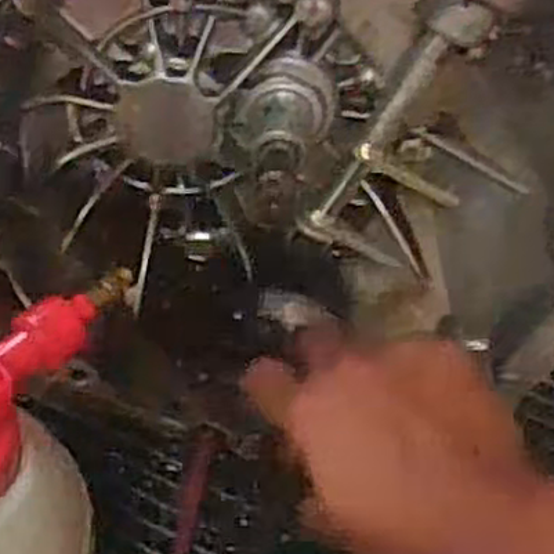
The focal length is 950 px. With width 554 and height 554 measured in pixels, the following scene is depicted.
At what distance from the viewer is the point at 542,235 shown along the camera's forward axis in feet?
1.579

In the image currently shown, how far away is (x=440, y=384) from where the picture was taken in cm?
37.0

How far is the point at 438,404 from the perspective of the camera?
368 mm

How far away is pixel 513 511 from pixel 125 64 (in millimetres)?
274

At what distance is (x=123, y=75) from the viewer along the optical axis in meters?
0.473

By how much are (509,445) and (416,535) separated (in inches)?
1.85

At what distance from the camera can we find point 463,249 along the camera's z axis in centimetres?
52.1

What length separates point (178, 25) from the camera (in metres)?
0.469

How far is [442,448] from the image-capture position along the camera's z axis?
365 millimetres

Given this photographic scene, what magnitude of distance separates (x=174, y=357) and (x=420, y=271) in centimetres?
15.3

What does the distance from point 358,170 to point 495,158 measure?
6.9cm

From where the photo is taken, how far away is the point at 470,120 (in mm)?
510

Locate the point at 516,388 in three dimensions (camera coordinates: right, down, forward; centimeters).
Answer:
(11.6, 5.4, 49.6)

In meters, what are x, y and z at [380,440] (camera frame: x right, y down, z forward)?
(0.038, 0.061, 0.372)

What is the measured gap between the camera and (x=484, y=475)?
0.360 meters

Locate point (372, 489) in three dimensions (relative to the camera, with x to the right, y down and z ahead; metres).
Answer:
(0.034, 0.079, 0.371)
